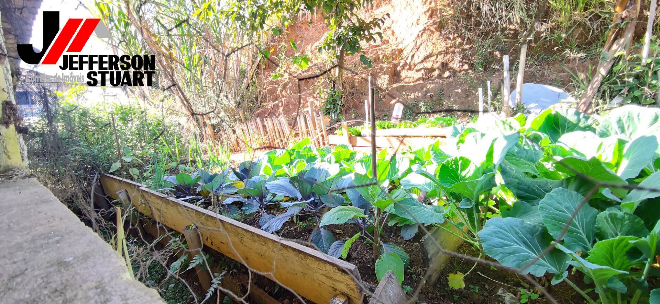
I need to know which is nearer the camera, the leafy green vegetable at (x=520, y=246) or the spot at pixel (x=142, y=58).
the leafy green vegetable at (x=520, y=246)

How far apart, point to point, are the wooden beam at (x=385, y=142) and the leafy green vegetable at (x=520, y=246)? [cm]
318.6 cm

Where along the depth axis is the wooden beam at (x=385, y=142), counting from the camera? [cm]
441.4 cm

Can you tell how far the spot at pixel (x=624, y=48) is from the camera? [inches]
220.3 in

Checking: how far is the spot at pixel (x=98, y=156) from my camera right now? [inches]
155.8 in

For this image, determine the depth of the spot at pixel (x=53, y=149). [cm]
347.1 cm

